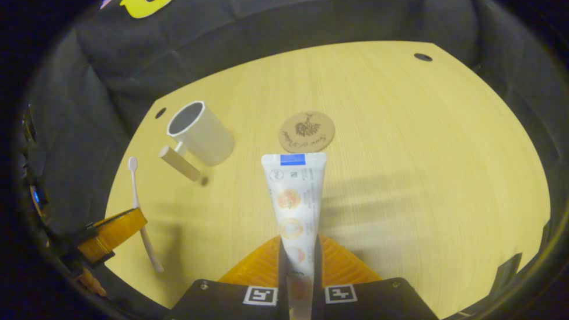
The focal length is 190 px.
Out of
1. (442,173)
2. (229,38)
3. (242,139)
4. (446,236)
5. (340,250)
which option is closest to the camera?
(340,250)

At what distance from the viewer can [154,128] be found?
1.640 feet

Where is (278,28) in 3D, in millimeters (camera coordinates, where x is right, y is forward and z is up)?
(-32, 469, 490)

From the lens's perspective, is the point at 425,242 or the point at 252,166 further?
the point at 252,166

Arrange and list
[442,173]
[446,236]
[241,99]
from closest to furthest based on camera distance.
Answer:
[446,236] < [442,173] < [241,99]

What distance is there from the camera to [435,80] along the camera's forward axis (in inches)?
11.29

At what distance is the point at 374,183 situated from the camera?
0.737ft

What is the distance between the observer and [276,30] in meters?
0.48

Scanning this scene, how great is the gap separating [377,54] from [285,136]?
39.5 cm

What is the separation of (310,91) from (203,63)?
0.51 m

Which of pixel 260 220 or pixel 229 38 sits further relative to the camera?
pixel 229 38

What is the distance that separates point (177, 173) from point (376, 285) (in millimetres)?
392

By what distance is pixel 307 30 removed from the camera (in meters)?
0.46

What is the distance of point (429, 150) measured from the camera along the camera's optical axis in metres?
0.22

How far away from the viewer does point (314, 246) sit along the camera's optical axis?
118 mm

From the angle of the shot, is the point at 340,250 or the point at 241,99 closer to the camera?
the point at 340,250

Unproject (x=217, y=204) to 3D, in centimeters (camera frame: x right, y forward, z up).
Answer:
(-10.8, 27.8, -7.9)

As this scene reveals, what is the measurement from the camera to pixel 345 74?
37.3 cm

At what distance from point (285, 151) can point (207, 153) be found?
0.424 feet

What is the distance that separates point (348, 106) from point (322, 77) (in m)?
0.13

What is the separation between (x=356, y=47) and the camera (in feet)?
1.47

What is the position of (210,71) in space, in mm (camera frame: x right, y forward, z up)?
(-303, 630, 400)

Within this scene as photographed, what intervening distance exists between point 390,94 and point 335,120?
0.14 m
